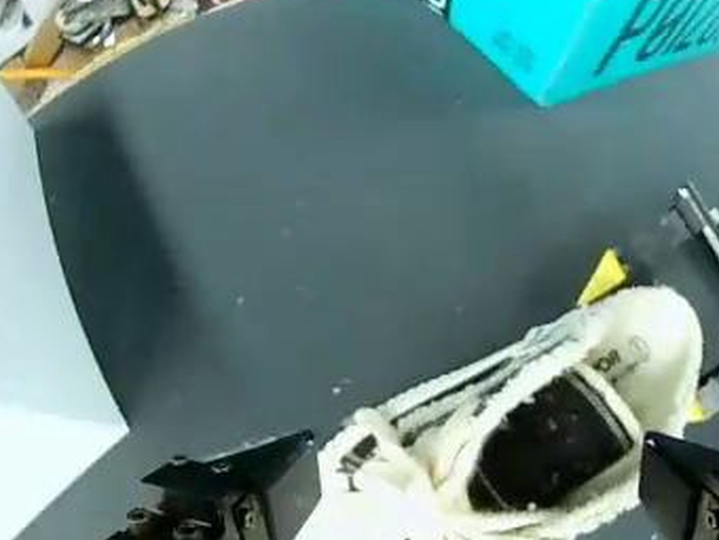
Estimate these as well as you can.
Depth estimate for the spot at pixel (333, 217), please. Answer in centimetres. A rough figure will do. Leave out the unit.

28

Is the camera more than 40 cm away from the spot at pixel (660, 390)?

No.

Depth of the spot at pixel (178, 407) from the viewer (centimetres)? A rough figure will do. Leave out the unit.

23

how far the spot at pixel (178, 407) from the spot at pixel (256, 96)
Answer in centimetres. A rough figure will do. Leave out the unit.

22

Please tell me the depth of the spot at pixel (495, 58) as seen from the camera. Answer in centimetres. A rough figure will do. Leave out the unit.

33

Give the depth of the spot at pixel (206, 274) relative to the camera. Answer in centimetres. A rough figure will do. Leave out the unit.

26

